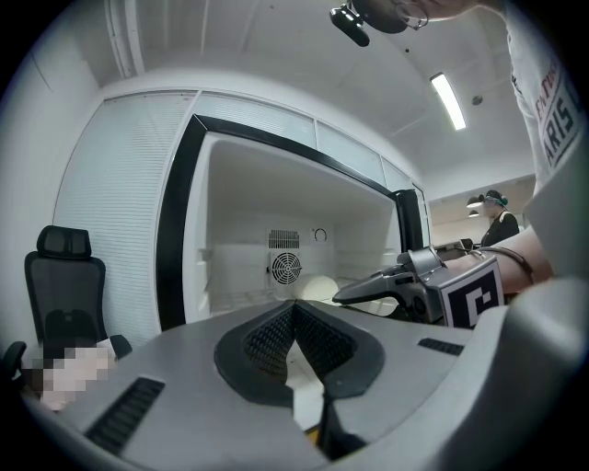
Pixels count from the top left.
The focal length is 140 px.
The span of the fan grille at [285, 267] from edge to edge is 7.8 centimetres.
In this image, the depth of the fan grille at [285, 267] is roughly 33.9 centimetres.
